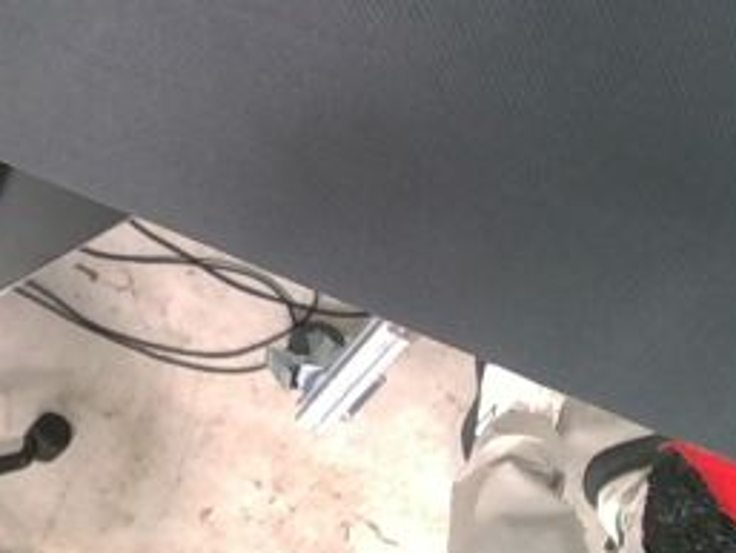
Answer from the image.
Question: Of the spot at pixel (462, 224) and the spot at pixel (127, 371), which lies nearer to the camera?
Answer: The spot at pixel (462, 224)

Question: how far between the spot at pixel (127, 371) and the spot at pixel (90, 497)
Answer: Approximately 0.31 meters

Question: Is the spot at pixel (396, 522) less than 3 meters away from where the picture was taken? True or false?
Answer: True

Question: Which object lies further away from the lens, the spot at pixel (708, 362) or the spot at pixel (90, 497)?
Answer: The spot at pixel (90, 497)

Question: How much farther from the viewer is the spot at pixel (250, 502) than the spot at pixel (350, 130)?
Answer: Approximately 1.59 meters

